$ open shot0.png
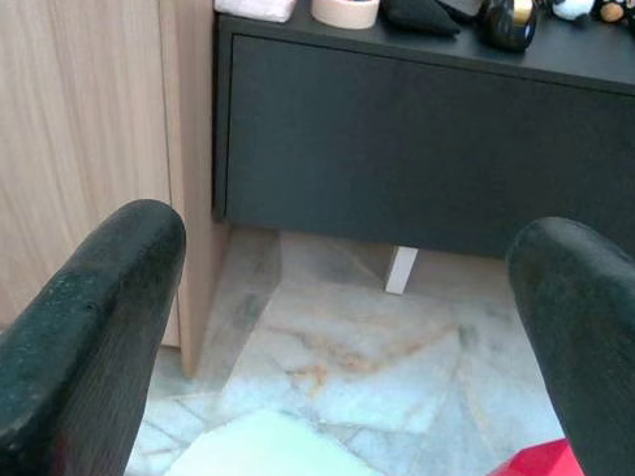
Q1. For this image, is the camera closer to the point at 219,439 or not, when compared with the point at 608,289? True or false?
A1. false

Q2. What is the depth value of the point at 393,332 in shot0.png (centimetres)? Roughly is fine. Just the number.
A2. 107

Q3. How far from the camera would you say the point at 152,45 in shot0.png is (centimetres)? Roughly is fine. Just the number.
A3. 51

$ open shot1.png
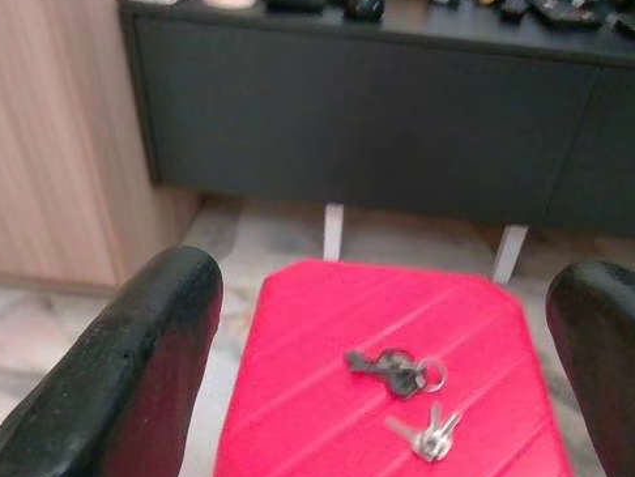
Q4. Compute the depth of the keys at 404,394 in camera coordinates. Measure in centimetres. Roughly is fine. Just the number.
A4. 43

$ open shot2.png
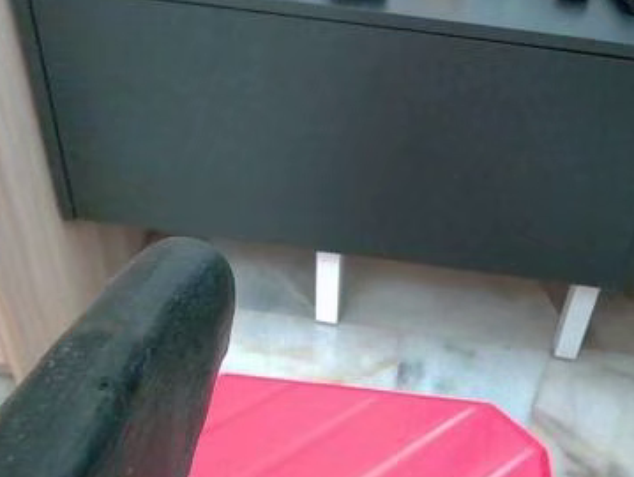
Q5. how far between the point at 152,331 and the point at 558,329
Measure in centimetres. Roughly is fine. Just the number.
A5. 117

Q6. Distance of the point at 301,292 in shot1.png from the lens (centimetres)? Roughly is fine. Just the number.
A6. 53

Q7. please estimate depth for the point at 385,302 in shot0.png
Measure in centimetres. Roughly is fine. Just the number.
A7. 112

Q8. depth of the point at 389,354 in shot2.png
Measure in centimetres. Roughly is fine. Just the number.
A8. 118

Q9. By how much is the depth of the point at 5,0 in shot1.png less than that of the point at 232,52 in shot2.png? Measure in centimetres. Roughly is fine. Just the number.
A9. 14

